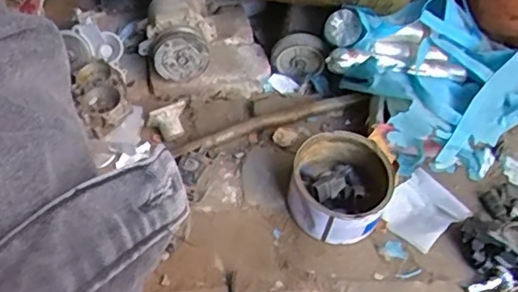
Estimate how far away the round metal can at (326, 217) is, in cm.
91.0
